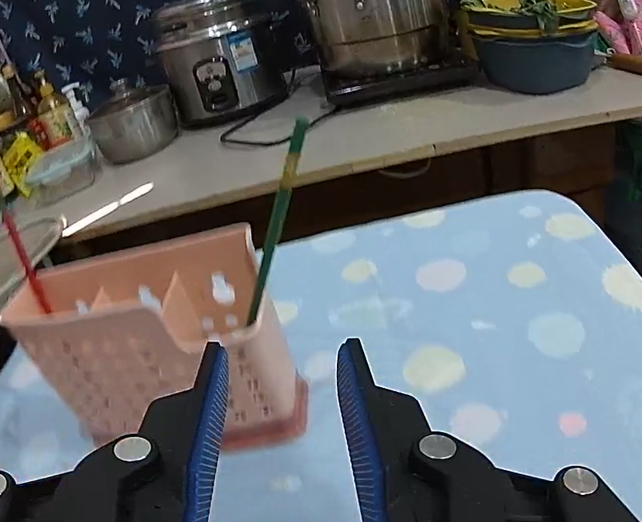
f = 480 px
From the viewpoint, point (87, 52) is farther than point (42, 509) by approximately 101.4cm.
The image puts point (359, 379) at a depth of 10.4cm.
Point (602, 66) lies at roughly 75.9cm from the camera.
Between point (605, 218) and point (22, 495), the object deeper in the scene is point (605, 218).
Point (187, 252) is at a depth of 30.8cm.
